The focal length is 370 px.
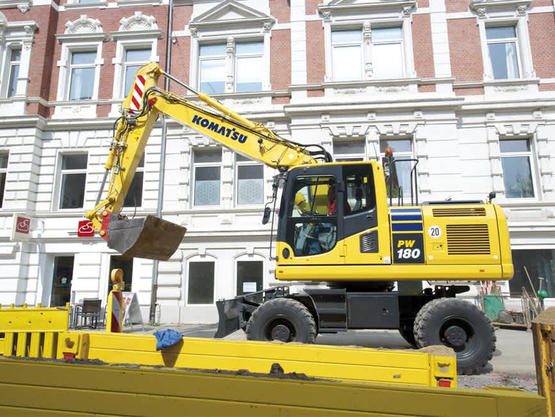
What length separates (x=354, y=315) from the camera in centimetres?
622

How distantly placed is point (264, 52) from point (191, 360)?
12.8 metres

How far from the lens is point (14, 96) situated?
14.2 m

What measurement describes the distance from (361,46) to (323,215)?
9.58 metres

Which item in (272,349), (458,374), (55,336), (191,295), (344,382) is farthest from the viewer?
(191,295)

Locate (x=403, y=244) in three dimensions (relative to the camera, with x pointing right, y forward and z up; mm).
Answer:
(2108, 6167, -599)

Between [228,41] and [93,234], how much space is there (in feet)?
28.4

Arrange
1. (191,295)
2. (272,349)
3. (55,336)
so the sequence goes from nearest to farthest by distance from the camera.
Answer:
(272,349) → (55,336) → (191,295)

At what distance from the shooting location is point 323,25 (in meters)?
13.5

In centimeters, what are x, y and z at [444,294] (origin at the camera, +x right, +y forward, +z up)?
(305, 675, -156)

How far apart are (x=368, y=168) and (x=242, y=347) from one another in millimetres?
4049

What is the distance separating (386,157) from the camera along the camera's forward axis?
22.7ft

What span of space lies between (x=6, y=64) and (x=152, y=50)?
5.90 metres

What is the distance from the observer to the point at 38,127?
1396cm

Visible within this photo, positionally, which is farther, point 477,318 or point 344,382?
point 477,318

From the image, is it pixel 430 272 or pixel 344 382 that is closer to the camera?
pixel 344 382

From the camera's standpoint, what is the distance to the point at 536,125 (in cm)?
1225

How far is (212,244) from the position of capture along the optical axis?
12.5 m

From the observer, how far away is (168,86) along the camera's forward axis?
46.1ft

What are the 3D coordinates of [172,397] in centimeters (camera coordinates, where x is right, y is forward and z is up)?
(-62, 221, -112)

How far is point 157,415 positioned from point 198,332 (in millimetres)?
8072

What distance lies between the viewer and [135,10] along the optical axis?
586 inches
